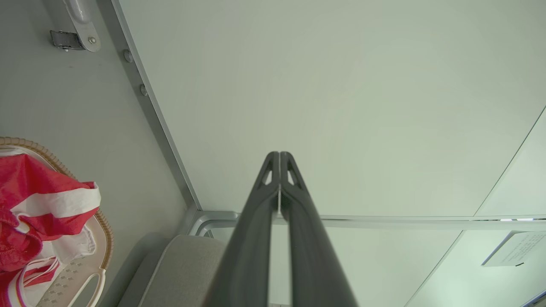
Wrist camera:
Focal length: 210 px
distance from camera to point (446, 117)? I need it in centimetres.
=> 54.5
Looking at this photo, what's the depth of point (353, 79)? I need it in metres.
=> 0.533
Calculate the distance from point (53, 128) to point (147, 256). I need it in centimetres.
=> 46.9
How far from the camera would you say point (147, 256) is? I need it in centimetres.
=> 65.8
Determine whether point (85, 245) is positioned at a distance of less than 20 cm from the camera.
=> No
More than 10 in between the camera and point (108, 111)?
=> Yes
